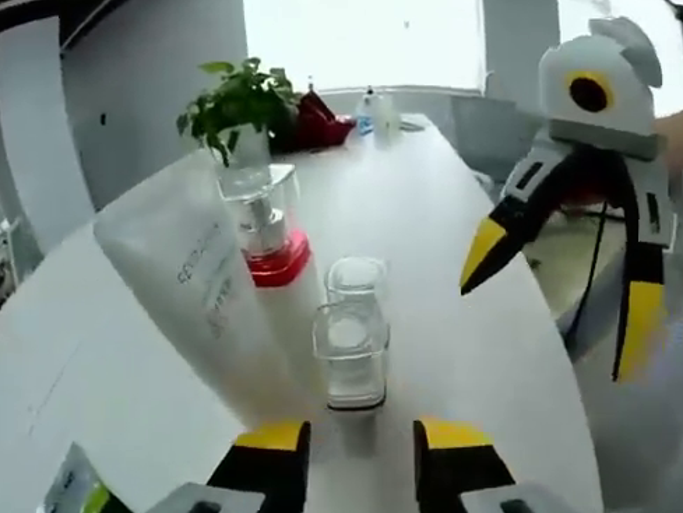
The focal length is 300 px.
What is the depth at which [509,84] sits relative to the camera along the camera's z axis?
5.671 feet

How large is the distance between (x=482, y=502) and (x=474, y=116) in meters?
1.585

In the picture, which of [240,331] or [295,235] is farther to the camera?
[295,235]

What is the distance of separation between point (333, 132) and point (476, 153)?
0.886m

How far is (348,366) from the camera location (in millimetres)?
108

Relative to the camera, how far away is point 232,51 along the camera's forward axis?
6.154 ft

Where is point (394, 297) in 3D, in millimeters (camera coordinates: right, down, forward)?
(55, 41, 300)

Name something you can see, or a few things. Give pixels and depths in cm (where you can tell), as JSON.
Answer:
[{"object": "white table", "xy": [70, 371]}, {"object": "potted plant", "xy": [238, 99], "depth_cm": 70.4}, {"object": "white tube", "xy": [201, 292], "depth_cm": 8.6}]

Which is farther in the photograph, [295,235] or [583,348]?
[583,348]

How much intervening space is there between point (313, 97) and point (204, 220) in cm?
92.9

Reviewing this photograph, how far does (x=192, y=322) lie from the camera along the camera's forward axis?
8.1 centimetres

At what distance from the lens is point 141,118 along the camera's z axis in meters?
2.180

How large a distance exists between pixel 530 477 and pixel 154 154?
325.7 centimetres

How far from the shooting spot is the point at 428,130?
1096mm

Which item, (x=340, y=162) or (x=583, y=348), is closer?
(x=583, y=348)

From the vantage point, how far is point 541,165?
15.4cm

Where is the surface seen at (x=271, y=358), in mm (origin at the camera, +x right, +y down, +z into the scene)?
(-33, 46, 128)

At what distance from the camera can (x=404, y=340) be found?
0.824ft
